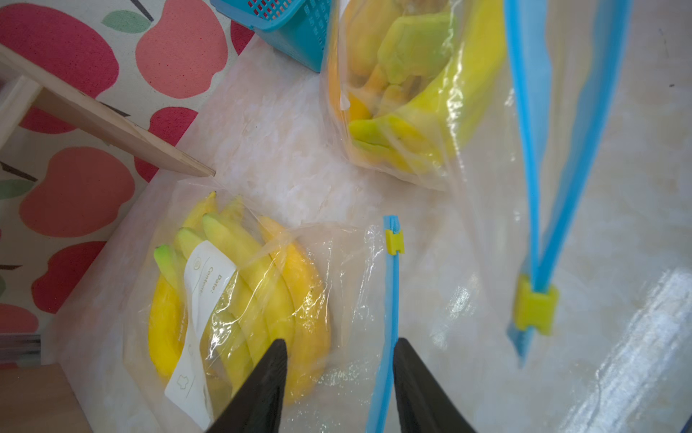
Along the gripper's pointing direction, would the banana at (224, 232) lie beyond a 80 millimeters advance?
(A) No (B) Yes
(B)
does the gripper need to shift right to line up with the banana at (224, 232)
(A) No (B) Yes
(A)
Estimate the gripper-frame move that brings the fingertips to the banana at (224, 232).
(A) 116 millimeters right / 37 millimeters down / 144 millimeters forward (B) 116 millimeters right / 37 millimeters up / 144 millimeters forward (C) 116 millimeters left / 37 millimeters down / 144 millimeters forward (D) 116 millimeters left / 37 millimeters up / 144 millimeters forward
(C)
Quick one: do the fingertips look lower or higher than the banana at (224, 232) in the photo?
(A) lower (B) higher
(A)
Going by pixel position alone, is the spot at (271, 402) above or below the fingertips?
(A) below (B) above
(A)
